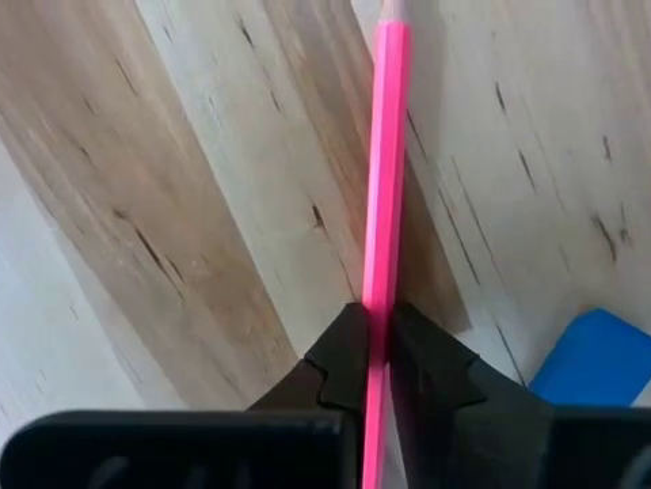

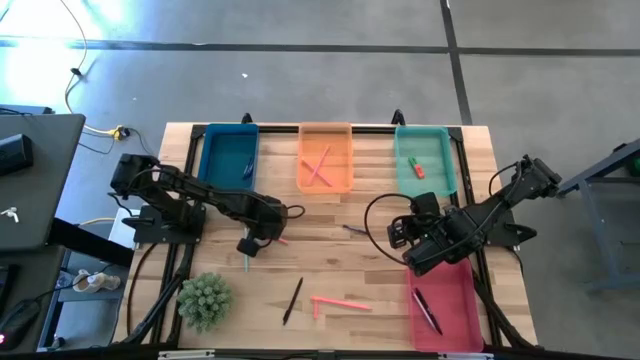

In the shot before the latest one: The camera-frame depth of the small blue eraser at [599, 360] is four inches.
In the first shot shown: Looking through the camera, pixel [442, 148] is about four inches away.
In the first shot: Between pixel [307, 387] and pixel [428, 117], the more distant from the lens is pixel [428, 117].
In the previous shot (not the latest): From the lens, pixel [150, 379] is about five inches away.
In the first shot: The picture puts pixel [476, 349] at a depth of four inches.
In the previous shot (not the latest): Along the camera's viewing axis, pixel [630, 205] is four inches out.
